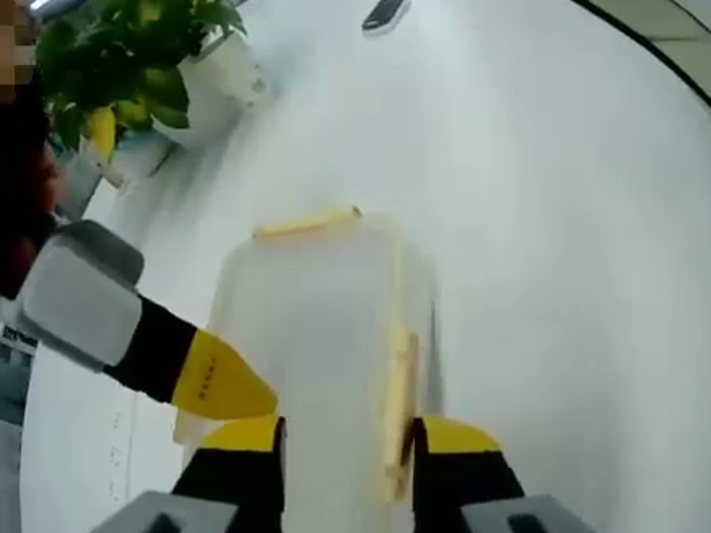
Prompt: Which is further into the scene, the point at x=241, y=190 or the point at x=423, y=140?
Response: The point at x=241, y=190

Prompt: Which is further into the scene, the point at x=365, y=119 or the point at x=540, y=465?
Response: The point at x=365, y=119

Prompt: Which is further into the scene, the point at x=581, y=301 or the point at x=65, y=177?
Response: The point at x=65, y=177

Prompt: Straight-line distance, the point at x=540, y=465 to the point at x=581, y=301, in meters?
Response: Approximately 0.091 m

